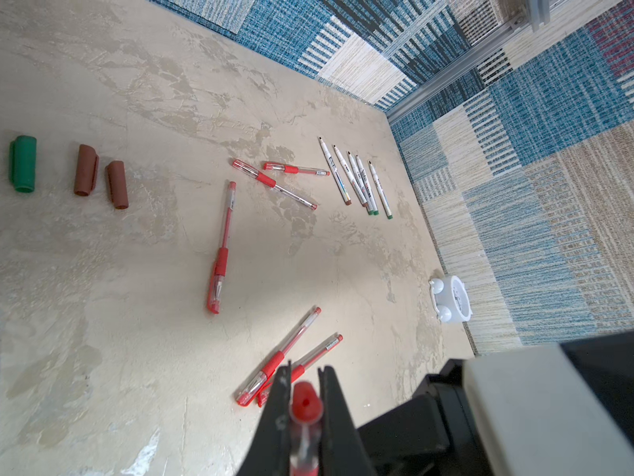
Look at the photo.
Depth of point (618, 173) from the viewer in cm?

Estimated at 54.6 cm.

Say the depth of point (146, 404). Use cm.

That's 21.3 cm.

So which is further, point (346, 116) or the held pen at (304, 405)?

Point (346, 116) is farther.

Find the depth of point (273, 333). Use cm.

Looks like 31.3 cm.

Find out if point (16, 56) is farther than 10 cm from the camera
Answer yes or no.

yes

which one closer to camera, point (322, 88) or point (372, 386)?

Point (372, 386) sits closer.

